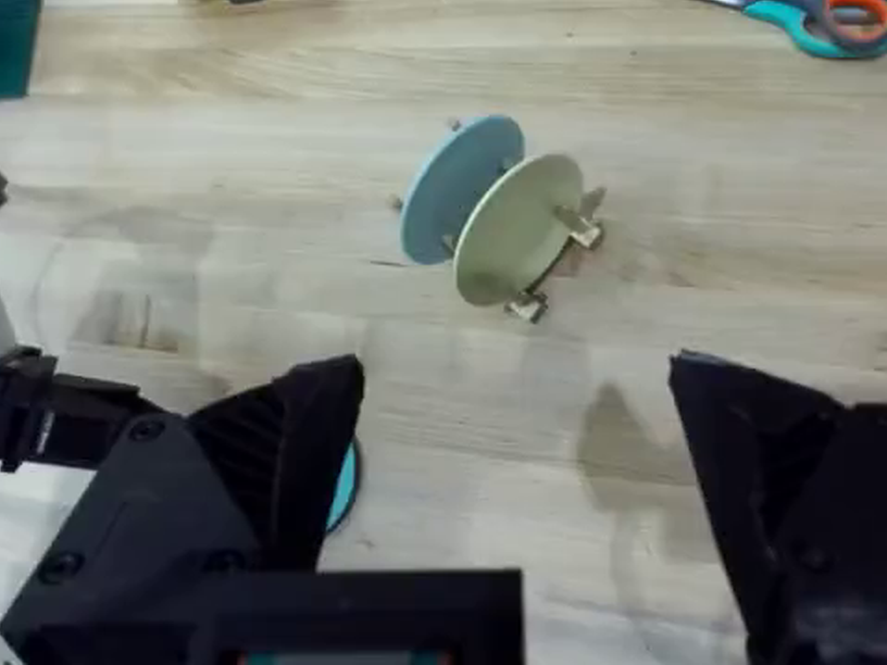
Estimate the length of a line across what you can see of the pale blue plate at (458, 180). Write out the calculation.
Actual span ≈ 10.6 cm
Opposite edges: (404, 252), (505, 117)
Apparent span = sqrt((505 - 404)^2 + (252 - 117)^2) = 169 px
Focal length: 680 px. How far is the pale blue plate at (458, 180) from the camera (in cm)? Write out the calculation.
Distance = focal length * actual span / apparent span = 680 * 10.6 / 169 = 42.7 cm
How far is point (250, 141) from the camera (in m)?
0.582
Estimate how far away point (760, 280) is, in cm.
46.4
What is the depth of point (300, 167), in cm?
56.6
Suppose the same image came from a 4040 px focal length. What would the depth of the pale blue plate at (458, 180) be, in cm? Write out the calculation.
Distance = focal length * actual span / apparent span = 4040 * 10.6 / 169 = 253.4 cm
